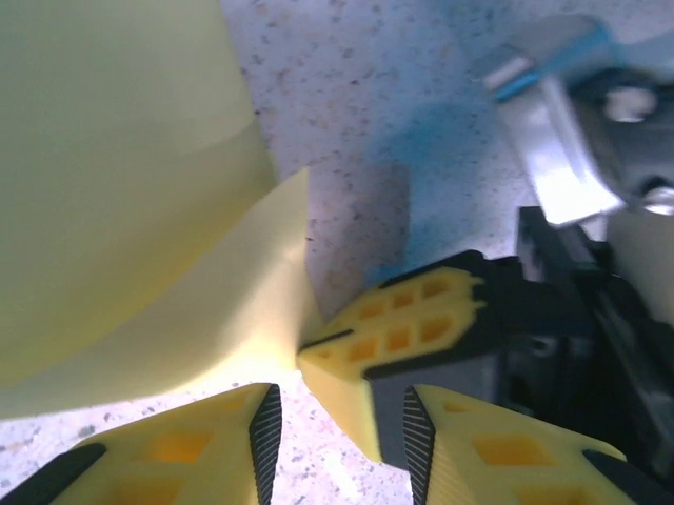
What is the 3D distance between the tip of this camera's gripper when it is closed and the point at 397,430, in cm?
3.5

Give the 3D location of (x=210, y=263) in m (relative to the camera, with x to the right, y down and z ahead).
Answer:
(-0.034, 0.003, 0.109)

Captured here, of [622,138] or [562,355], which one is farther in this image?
[562,355]

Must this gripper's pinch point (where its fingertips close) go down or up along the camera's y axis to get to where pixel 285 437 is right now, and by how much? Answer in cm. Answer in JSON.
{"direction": "down", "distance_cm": 3.8}

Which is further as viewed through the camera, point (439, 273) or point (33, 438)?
point (439, 273)

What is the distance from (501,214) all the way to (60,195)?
186mm

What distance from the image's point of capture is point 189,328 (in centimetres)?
11.1

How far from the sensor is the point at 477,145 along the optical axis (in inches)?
6.73

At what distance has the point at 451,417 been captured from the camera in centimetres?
7.2

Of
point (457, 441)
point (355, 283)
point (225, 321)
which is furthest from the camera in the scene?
point (355, 283)

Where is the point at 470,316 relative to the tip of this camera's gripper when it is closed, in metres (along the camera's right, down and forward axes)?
(0.035, -0.017, 0.020)

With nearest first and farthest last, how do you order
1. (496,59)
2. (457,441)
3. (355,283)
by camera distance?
(457,441) → (496,59) → (355,283)

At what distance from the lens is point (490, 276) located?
12.5 cm

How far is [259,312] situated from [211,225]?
0.106 ft

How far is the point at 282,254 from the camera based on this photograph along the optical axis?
0.123 m

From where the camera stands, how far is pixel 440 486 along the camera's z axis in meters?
0.062

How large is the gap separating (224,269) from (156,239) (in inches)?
0.82

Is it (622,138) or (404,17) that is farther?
(404,17)

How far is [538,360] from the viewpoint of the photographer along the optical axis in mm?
104

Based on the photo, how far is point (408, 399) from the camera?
88 mm

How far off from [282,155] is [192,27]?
0.037 metres

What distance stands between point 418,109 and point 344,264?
59mm

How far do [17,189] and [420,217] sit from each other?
5.00 inches

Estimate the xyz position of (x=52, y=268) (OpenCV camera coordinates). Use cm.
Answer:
(-6.0, 0.4, 8.6)

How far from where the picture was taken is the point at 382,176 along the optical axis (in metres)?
0.140

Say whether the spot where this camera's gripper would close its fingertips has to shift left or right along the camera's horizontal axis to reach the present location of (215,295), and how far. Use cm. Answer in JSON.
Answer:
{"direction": "left", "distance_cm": 3.5}

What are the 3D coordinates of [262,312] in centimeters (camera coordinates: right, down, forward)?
(-2.3, 1.9, 12.5)
